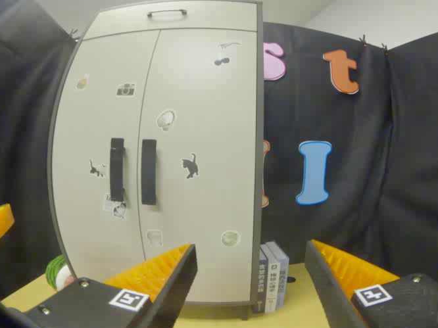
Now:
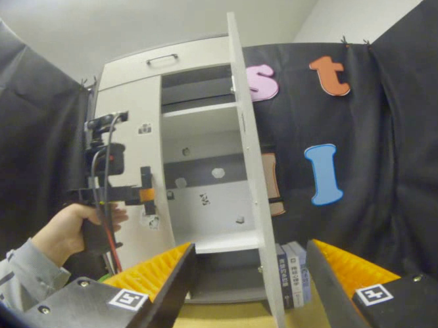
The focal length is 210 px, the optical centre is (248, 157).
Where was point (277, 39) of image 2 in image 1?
[294, 20]
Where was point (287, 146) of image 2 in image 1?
[281, 136]
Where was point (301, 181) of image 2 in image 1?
[289, 176]
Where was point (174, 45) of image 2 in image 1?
[184, 1]
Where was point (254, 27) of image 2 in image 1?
[273, 4]
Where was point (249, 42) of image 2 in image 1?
[266, 18]
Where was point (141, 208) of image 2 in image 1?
[105, 189]
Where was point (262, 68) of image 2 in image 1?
[272, 46]
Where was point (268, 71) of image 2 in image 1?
[278, 51]
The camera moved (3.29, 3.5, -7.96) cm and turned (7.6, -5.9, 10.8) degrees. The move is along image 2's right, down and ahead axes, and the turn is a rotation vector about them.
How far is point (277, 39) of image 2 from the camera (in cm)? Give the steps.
In image 1: (294, 20)
Lens distortion: too large to triangulate
Depth ~ 240.0 cm
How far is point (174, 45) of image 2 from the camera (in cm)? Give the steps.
In image 1: (184, 1)
Lens distortion: too large to triangulate
Depth ~ 58.3 cm
